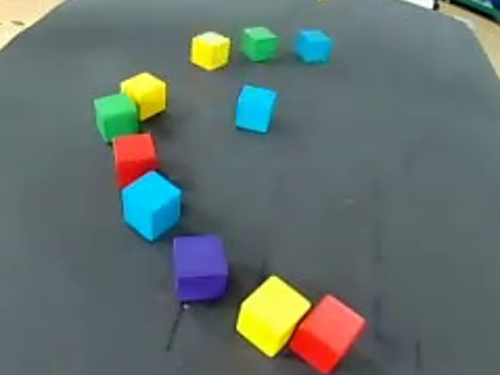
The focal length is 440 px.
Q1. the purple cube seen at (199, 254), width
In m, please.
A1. ~0.032 metres

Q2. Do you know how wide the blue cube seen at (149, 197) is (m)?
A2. ~0.039 metres

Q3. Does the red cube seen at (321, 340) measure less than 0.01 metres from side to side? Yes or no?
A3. no

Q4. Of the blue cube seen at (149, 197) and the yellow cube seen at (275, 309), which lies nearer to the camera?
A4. the yellow cube

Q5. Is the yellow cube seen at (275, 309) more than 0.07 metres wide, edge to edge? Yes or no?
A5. no

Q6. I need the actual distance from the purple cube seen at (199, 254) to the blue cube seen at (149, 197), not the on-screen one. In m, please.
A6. ~0.058 metres

